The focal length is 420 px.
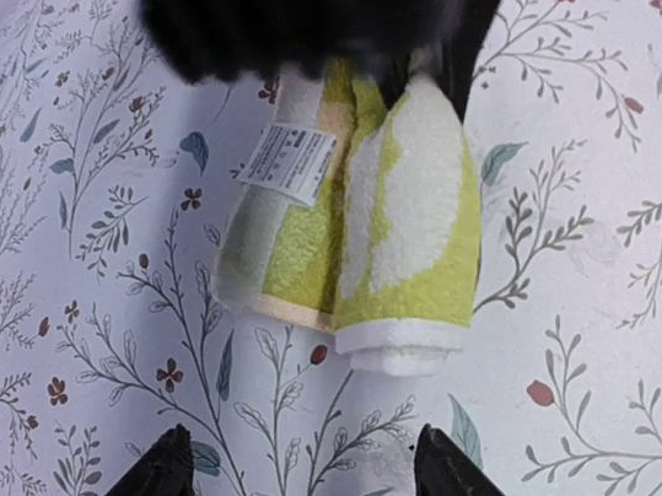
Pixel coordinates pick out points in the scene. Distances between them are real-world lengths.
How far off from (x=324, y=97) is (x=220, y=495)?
170mm

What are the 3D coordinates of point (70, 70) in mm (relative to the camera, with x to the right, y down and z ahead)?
(-202, -139, 264)

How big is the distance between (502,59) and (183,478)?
20.3 cm

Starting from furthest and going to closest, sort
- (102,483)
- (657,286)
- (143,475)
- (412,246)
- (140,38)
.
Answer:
(140,38) > (102,483) > (657,286) > (412,246) > (143,475)

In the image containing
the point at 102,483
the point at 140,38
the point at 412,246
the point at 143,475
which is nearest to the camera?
the point at 143,475

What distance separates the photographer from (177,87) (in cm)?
21.9

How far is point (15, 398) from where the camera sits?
7.48 inches

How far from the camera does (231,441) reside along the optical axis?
0.507ft

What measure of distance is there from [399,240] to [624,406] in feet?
0.360

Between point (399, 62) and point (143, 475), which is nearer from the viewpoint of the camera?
point (143, 475)

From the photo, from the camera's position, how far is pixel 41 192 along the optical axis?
9.04 inches

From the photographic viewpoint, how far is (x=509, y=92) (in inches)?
6.58

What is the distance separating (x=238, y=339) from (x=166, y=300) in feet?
0.138

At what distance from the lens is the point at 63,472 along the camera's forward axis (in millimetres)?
169

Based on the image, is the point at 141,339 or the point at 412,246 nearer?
the point at 412,246

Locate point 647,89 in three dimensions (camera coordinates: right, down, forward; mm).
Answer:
(151, -73, 149)

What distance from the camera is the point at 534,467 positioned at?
0.124 m

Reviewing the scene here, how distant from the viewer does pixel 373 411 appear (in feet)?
0.477

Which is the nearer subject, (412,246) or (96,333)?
(412,246)

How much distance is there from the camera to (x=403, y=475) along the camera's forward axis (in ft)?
0.445

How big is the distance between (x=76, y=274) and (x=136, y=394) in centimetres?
7.9

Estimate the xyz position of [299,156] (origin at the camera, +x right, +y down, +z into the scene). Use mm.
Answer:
(-12, -35, 158)

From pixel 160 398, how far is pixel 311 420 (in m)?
0.070
